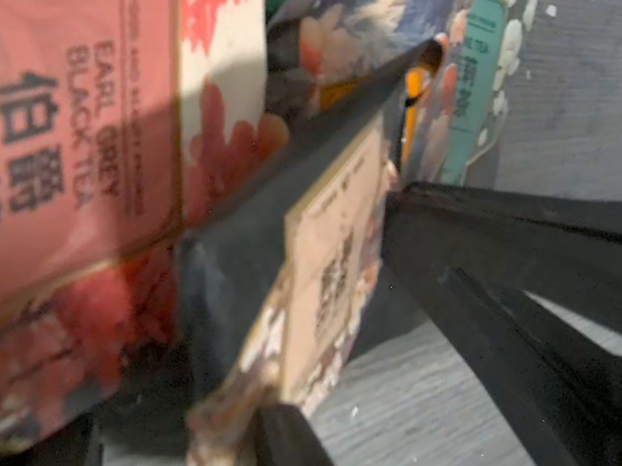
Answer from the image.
> Give the 3D distance separating the spot at (533, 116) and the spot at (502, 337).
Approx. 9.2 cm.
> Give the 3D distance separating the spot at (357, 74) and the spot at (325, 84).
Approx. 0.8 cm.
> Give the 3D distance separating the spot at (151, 452) and the spot at (566, 264).
Approx. 8.1 cm.
> Estimate depth: the spot at (357, 74).
Approx. 10.5 cm.
> does the spot at (533, 116) sit closer to the lens than the spot at (502, 337) does
(yes/no)
No.
> From this vantage point, how far off is the spot at (151, 452)?
Approx. 11.4 cm.
> Does the gap between the lens and the spot at (566, 264) exceed 30 cm? (yes/no)
No.
